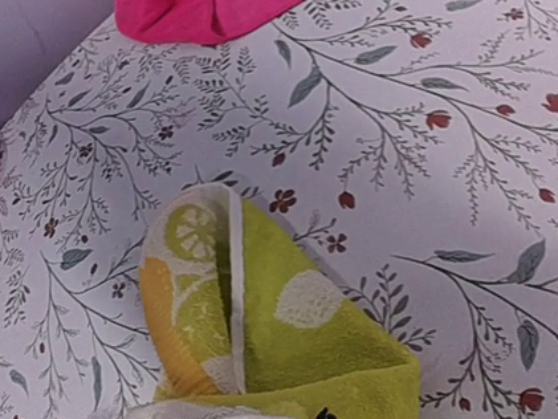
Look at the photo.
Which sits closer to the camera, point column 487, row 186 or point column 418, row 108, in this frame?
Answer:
point column 487, row 186
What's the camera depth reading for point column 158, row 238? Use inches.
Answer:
around 10 inches
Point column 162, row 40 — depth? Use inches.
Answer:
around 16 inches
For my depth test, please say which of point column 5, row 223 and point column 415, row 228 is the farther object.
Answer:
point column 5, row 223
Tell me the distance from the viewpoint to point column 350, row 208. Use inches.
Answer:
around 10 inches
